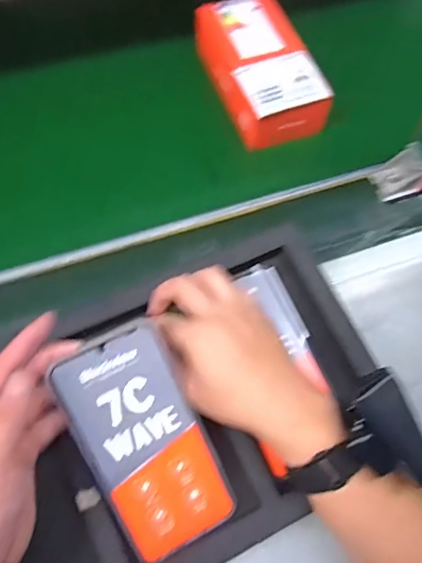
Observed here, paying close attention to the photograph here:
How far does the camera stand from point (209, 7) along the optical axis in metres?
0.566

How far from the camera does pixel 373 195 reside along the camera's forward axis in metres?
0.527

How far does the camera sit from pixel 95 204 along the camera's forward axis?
27.98 inches

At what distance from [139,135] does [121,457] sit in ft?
1.727

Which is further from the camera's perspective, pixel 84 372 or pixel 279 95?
pixel 279 95

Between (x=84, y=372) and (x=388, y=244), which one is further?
(x=388, y=244)

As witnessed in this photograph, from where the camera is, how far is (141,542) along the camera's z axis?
33.4cm

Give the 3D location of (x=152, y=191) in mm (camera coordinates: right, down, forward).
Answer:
(-90, -141, 746)

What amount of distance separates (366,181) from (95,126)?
400 mm

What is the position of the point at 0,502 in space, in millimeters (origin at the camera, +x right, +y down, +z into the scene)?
(-112, 118, 257)

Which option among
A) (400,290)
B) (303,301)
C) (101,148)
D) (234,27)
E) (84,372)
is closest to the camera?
(84,372)

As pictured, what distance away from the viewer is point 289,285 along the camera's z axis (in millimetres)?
419

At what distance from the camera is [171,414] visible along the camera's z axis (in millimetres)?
334

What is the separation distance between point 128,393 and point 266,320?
0.372ft

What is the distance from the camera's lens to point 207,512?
0.346 metres

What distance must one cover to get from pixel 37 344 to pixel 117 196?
17.50 inches

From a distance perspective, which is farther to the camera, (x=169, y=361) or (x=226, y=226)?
(x=226, y=226)

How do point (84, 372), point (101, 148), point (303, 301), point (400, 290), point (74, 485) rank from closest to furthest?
point (84, 372) → point (74, 485) → point (303, 301) → point (400, 290) → point (101, 148)

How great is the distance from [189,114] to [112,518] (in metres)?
0.589

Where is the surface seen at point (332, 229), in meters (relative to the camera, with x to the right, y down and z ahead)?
(0.131, -0.056, 0.498)

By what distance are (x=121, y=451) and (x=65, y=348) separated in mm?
81

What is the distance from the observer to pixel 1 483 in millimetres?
259

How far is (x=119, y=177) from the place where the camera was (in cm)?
72.2
